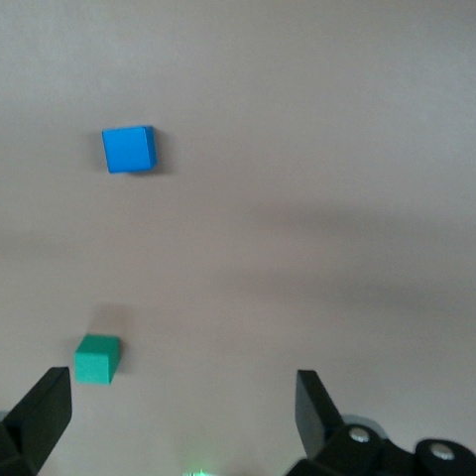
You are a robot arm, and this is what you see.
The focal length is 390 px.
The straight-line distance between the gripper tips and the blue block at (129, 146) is 325 millimetres.
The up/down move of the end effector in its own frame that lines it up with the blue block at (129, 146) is 133 millimetres up.
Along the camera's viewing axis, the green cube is 524 millimetres out.
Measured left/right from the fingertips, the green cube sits 145 millimetres to the left.
